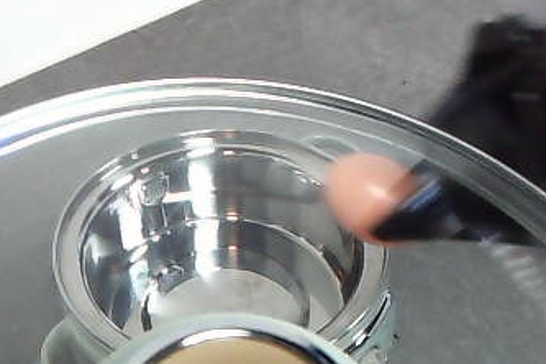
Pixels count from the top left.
Query: Is the brown egg more than 0.01 meters wide, edge to edge?
Result: Yes
Query: Between the brown egg and the lid near 535,354, what's closest to the camera?
Result: The brown egg
Query: What's the 3D distance the brown egg near 368,186 to the lid near 535,354? No need to be exact.
Result: Approx. 0.44 meters
